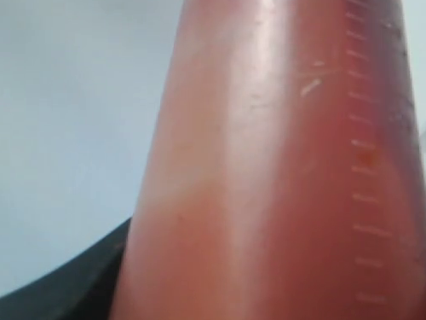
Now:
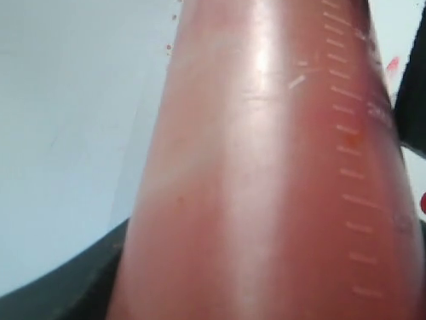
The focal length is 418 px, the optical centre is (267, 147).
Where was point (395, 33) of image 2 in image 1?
out of view
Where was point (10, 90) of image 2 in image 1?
[134, 41]
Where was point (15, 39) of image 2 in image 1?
out of view
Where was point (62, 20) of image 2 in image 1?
out of view
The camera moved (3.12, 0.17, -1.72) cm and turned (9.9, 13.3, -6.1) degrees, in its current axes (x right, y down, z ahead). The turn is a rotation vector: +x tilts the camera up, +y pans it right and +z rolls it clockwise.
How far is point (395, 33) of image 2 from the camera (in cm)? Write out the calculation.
In image 1: out of view, so can't triangulate
Estimated depth: about 45.1 cm
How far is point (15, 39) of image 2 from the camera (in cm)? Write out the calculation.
In image 1: out of view, so can't triangulate
Estimated depth: about 43.5 cm
